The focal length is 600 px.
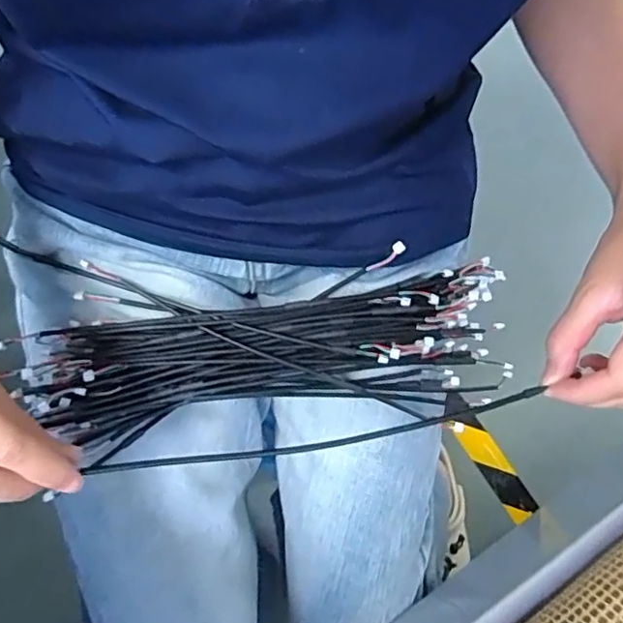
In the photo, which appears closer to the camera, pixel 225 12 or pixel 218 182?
pixel 225 12

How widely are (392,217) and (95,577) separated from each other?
12.26 inches

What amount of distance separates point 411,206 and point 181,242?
0.488 feet

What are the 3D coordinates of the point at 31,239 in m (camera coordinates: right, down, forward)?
(-0.181, -0.047, 0.388)

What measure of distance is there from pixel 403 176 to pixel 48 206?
0.23 metres

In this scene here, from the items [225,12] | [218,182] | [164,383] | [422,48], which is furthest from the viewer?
[164,383]

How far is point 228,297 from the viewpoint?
41.7cm

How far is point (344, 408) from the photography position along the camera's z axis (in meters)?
0.43

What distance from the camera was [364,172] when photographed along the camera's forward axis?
1.210 ft

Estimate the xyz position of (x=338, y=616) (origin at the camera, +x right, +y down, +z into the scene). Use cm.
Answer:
(2.0, 22.4, 44.2)

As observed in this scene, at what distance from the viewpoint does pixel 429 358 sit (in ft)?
1.36

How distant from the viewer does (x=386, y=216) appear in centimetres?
38.2

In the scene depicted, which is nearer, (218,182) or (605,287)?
(605,287)

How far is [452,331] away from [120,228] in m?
0.23

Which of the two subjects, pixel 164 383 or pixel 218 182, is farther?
pixel 164 383

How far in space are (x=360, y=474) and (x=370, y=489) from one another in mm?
14

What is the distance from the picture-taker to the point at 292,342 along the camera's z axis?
397 mm

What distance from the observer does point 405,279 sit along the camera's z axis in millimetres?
409

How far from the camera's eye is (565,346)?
30.2 cm

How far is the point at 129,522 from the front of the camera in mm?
394

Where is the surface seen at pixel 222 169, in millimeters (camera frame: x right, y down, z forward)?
(-49, -79, 334)

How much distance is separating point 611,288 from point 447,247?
0.14 metres

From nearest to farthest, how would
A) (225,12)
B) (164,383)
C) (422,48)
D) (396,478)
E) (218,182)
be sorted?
(225,12) → (422,48) → (218,182) → (164,383) → (396,478)
